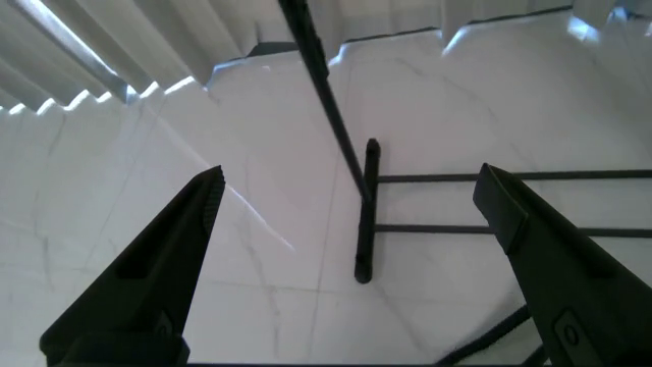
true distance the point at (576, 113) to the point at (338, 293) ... 748 millimeters.
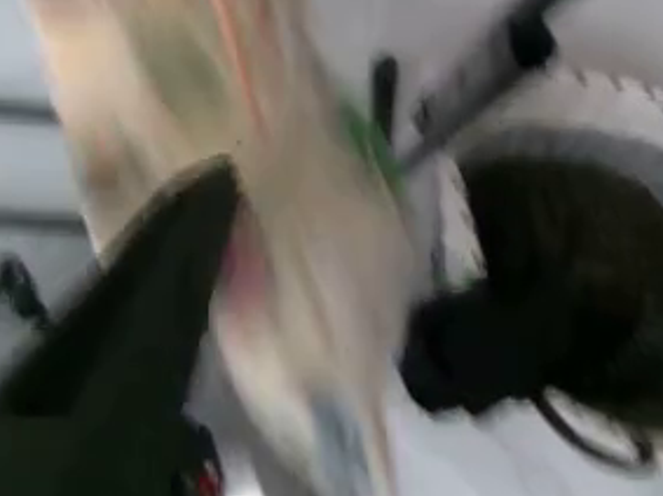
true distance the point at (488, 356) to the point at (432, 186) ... 164 millimeters.
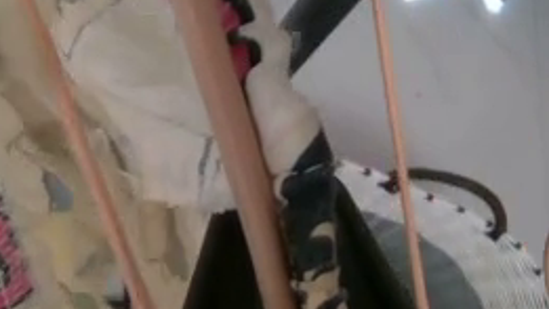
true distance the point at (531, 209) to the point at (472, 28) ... 371 millimeters.
